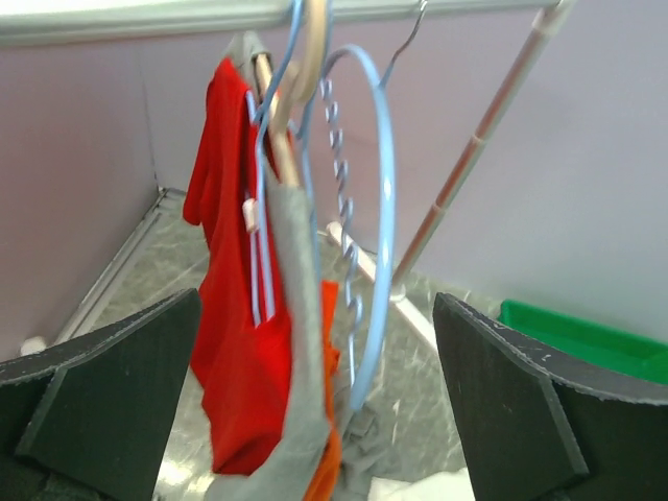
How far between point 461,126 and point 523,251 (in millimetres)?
283

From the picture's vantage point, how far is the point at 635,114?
1.785ft

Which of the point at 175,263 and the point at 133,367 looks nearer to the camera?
the point at 133,367

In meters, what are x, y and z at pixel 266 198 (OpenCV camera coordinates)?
(-0.050, -0.041, 0.309)

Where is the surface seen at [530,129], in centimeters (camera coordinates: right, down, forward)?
(29.1, -18.1, 59.6)

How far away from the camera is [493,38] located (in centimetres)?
52.4

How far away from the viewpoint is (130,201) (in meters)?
0.756

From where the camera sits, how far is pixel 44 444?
70 millimetres

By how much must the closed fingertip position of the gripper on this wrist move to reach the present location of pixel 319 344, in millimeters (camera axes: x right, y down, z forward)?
(-2, 41, 110)

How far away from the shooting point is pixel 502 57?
1.766ft

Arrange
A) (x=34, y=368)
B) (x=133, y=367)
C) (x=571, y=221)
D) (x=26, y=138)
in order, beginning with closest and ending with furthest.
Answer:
(x=34, y=368), (x=133, y=367), (x=26, y=138), (x=571, y=221)

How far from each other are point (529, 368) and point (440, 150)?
62.3cm

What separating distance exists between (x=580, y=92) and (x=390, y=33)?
0.877 feet

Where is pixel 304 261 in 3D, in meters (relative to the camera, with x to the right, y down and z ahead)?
(-0.018, 0.005, 0.265)

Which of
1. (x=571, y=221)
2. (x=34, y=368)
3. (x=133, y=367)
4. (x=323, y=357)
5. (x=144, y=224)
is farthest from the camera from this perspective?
(x=144, y=224)

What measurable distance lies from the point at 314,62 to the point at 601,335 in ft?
2.757

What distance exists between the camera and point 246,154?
0.360 metres

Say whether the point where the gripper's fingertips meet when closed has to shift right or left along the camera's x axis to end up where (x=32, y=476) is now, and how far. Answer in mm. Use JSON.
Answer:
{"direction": "left", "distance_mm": 46}

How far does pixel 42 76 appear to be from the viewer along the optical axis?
0.461 m

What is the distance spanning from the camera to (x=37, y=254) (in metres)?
0.544

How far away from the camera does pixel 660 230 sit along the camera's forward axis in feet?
2.152

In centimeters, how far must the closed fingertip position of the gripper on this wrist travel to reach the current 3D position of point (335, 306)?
61.5

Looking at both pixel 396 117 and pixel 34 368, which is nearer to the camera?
pixel 34 368

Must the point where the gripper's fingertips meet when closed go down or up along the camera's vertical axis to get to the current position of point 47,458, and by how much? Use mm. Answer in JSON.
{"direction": "down", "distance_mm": 18}

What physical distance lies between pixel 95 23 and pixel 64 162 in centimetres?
44.4

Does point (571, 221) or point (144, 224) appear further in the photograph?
point (144, 224)

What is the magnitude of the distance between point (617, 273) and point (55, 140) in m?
0.921
